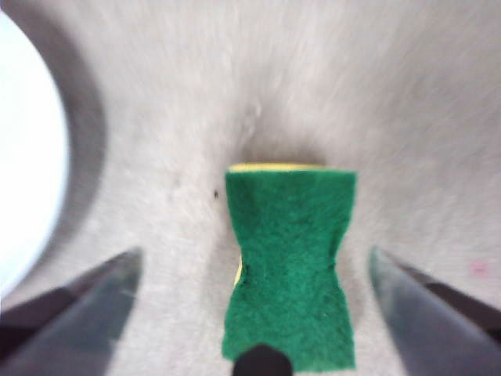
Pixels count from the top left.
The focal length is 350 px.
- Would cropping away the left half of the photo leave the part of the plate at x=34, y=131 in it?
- no
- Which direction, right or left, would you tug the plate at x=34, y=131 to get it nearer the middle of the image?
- right
